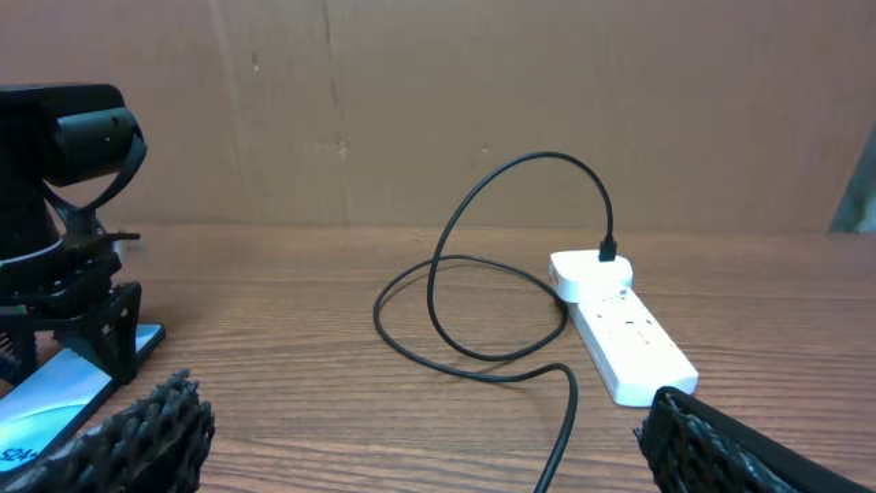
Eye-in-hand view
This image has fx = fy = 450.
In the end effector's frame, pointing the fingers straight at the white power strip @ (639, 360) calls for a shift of 15.8 cm right and 15.3 cm down.
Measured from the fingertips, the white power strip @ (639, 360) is 30.0 cm away.
